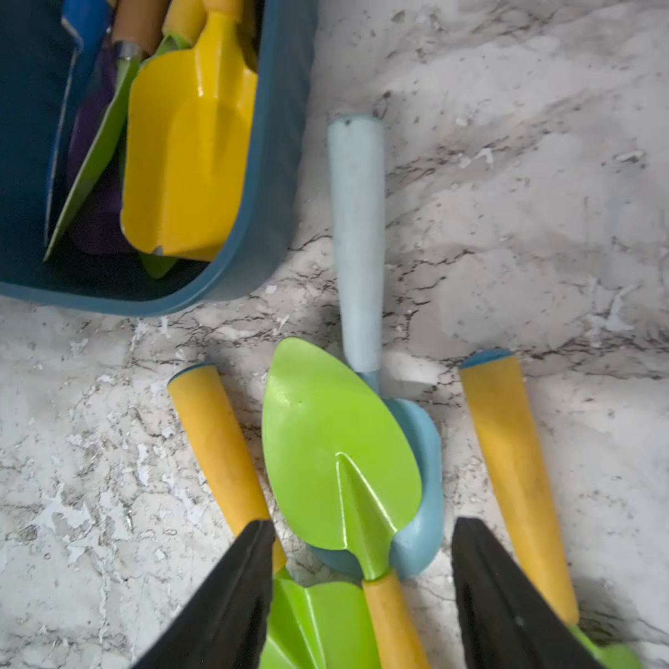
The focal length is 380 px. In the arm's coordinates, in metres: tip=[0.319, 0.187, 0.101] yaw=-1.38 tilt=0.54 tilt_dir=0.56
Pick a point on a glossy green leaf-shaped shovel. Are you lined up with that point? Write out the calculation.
Glossy green leaf-shaped shovel: pixel (342, 468)
Going straight down, the gripper lands at: (392, 455)
Gap right in the picture ≈ -0.025 m
Gap up in the picture ≈ -0.008 m
Picture right, in the arm's axes = (cos(yaw), sin(yaw)) = (cos(-1.38), sin(-1.38)) = (0.190, -0.982)
Picture up, in the arm's axes = (-sin(yaw), cos(yaw)) = (0.982, 0.190)
Move = gap right × picture right + gap up × picture up = -0.025 × (0.190, -0.982) + (-0.008) × (0.982, 0.190) = (-0.013, 0.023) m
New position = tip + move = (0.319, 0.187) + (-0.013, 0.023) = (0.306, 0.210) m
Length of the move = √((-0.013)² + 0.023²) = 0.026 m
Lined up (within 0.02 m)? 0.026 ≥ 0.02, so no
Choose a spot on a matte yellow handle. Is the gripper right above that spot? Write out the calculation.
Matte yellow handle: pixel (494, 388)
Going straight down, the gripper lands at: (392, 455)
Gap right in the picture ≈ 0.043 m
Gap up in the picture ≈ 0.031 m
Picture right, in the arm's axes = (cos(yaw), sin(yaw)) = (cos(-1.38), sin(-1.38)) = (0.190, -0.982)
Picture up, in the arm's axes = (-sin(yaw), cos(yaw)) = (0.982, 0.190)
Move = gap right × picture right + gap up × picture up = 0.043 × (0.190, -0.982) + 0.031 × (0.982, 0.190) = (0.039, -0.036) m
New position = tip + move = (0.319, 0.187) + (0.039, -0.036) = (0.358, 0.151) m
Length of the move = √(0.039² + (-0.036)²) = 0.053 m
Lined up (within 0.02 m)? 0.053 ≥ 0.02, so no
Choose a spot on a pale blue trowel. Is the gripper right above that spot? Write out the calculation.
Pale blue trowel: pixel (357, 133)
Going straight down, the gripper lands at: (392, 455)
Gap right in the picture ≈ -0.011 m
Gap up in the picture ≈ 0.126 m
Picture right, in the arm's axes = (cos(yaw), sin(yaw)) = (cos(-1.38), sin(-1.38)) = (0.190, -0.982)
Picture up, in the arm's axes = (-sin(yaw), cos(yaw)) = (0.982, 0.190)
Move = gap right × picture right + gap up × picture up = -0.011 × (0.190, -0.982) + 0.126 × (0.982, 0.190) = (0.122, 0.035) m
New position = tip + move = (0.319, 0.187) + (0.122, 0.035) = (0.441, 0.222) m
Length of the move = √(0.122² + 0.035²) = 0.127 m
Lined up (within 0.02 m)? 0.127 ≥ 0.02, so no
